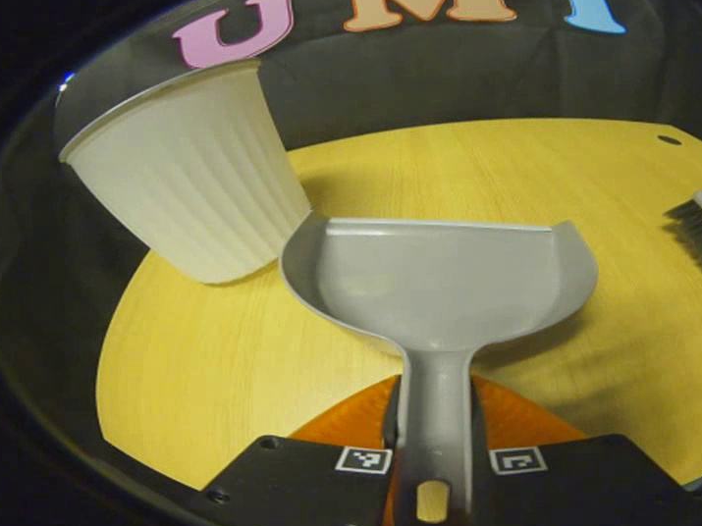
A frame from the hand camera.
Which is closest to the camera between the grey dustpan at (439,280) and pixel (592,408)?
Pixel (592,408).
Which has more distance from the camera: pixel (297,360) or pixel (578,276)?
Pixel (297,360) lies farther out.
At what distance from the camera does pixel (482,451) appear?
It's 2.6 in away.
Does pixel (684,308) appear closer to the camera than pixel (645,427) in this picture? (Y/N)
N
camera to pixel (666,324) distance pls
4.5 in or so.
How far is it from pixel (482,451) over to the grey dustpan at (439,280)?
About 5.3 in, straight-line.
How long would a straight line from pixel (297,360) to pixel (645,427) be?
8.4 in or so.
